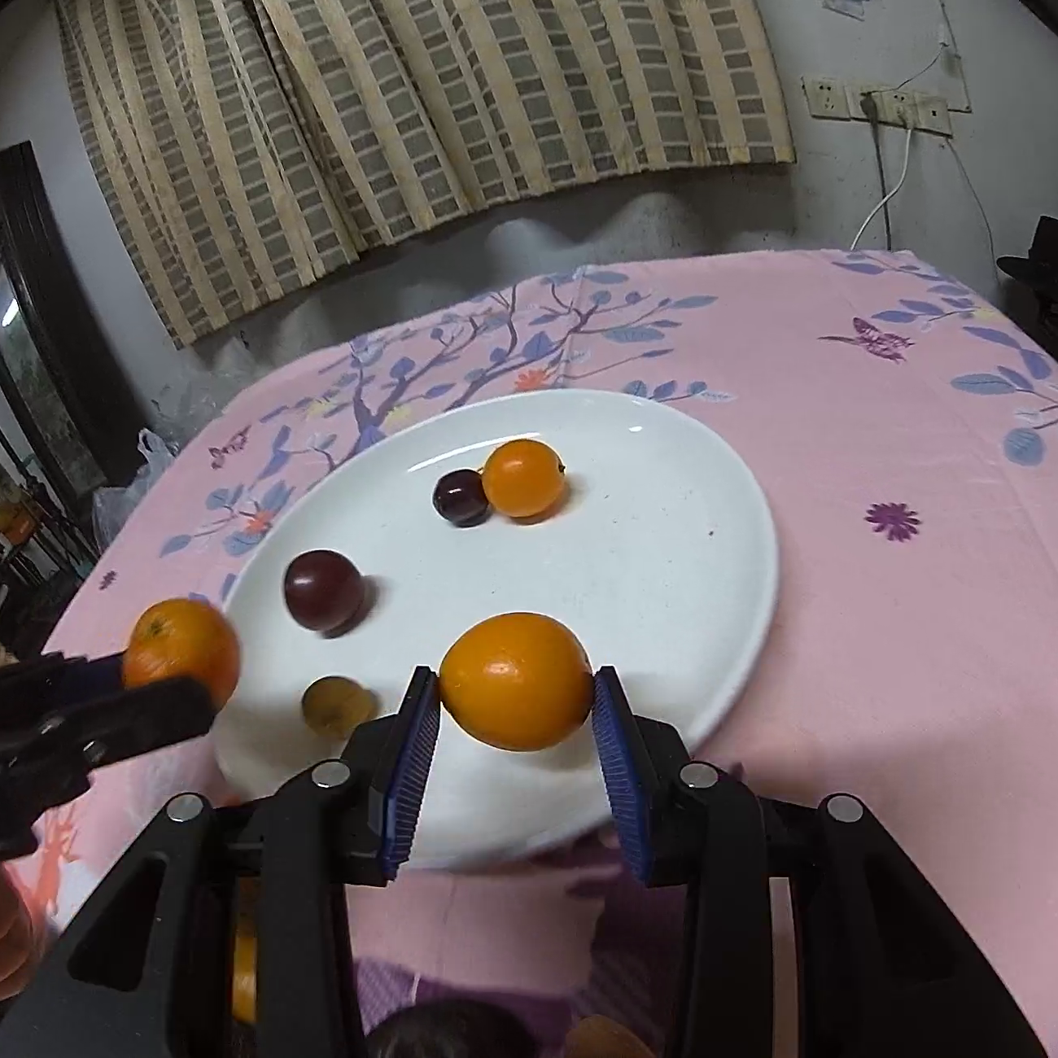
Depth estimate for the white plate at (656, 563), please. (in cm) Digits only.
20.4
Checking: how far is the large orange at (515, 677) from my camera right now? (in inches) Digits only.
4.3
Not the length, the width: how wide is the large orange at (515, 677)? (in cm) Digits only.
3.5
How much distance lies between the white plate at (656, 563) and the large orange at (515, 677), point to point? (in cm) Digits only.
11.3
